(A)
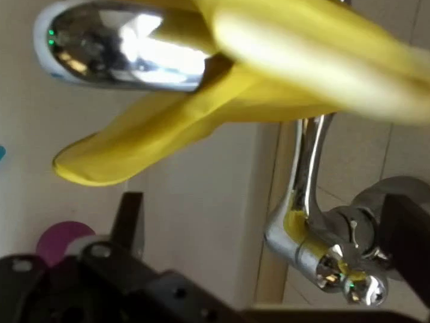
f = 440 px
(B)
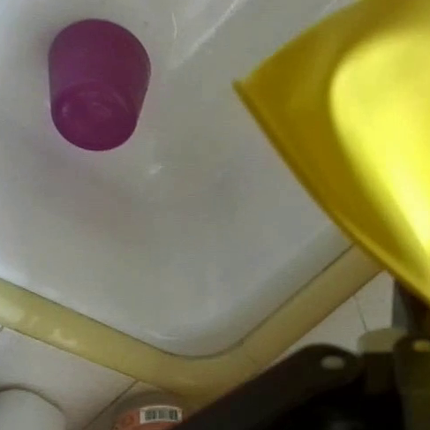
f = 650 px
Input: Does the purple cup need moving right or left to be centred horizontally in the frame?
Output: right
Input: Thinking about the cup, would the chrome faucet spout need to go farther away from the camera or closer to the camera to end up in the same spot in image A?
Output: farther
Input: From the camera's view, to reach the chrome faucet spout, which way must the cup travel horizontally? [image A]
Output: right
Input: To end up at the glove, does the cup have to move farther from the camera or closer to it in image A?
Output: closer
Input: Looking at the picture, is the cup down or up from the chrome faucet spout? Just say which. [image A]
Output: down
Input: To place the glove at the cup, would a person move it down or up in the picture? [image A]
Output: down
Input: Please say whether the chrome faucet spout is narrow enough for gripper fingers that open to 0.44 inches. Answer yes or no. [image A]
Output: no
